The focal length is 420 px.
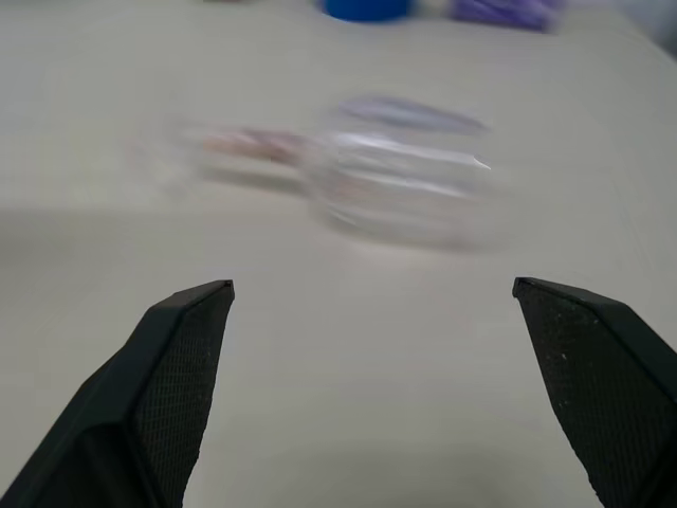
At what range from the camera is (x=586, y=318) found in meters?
0.076

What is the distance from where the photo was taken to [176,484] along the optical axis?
0.067m

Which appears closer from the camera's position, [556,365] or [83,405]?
[83,405]

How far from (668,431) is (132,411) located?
7.5 cm

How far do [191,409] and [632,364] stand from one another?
0.242 feet

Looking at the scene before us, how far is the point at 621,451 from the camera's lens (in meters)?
0.066

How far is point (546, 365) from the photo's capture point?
0.089 m

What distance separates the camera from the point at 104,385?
60 mm

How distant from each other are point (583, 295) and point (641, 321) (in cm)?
1.2

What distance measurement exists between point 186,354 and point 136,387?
0.014m

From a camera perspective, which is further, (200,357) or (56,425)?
(200,357)

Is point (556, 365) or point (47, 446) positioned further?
point (556, 365)

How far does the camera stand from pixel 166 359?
0.065 metres

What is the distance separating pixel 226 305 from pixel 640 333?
8.2 centimetres

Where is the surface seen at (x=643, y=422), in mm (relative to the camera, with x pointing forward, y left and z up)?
(62, -47, -26)

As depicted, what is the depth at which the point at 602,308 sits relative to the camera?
0.075 m

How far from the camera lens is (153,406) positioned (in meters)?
0.061

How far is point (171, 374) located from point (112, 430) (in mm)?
13

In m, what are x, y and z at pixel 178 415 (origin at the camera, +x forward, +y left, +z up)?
(0.069, 0.026, -0.027)

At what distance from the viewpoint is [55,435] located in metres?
0.056

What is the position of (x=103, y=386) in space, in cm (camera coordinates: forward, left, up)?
(6.0, 3.4, -2.0)
